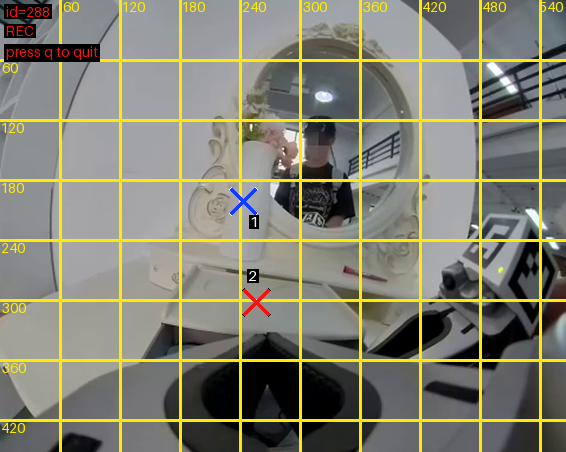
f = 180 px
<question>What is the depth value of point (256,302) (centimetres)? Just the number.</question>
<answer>22.0</answer>
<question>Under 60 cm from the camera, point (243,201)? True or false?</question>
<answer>true</answer>
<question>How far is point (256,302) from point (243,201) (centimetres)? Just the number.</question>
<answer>19.2</answer>
